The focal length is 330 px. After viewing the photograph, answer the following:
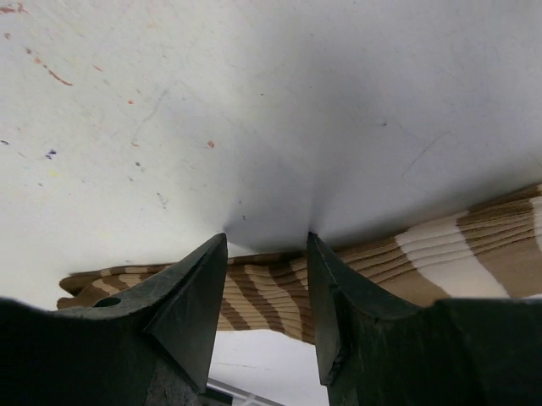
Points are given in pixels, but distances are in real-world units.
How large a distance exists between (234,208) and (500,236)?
102mm

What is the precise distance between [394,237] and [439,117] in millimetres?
54

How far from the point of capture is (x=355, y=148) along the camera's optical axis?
0.360ft

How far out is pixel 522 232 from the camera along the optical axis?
120mm

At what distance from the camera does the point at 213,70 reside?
3.69 inches

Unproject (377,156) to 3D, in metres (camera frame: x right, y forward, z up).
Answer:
(0.033, 0.111, 0.015)

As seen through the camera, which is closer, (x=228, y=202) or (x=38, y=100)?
(x=38, y=100)

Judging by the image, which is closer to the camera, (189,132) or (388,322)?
(388,322)

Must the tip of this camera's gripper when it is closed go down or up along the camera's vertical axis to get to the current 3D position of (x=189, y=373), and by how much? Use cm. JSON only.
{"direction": "down", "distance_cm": 2.9}

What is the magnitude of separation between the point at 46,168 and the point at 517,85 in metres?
0.163

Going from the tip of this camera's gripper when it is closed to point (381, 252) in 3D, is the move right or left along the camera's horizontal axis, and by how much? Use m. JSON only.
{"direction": "right", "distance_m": 0.049}

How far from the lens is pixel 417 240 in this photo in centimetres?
13.2

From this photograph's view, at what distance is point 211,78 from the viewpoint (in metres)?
0.095

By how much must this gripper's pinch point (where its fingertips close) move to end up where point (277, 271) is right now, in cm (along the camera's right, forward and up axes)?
(0.5, 0.5, -1.4)

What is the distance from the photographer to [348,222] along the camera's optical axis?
13.8 cm

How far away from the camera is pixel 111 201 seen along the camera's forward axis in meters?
0.142

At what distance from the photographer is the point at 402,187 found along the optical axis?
0.396ft

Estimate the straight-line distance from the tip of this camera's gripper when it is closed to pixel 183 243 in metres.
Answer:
0.042

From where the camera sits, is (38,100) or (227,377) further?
(227,377)

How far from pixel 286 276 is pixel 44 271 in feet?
0.497

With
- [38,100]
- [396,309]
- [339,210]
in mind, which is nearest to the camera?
[396,309]

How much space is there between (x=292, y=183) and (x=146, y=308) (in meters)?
0.070

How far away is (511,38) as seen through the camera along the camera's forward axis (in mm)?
81

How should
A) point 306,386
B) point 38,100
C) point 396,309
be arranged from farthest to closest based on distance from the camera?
point 306,386 > point 38,100 > point 396,309

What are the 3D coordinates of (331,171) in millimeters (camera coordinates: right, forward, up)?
(19, 118, 11)

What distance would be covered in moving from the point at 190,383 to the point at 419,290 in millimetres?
113

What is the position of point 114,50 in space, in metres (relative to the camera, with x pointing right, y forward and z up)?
(-0.045, 0.092, 0.042)
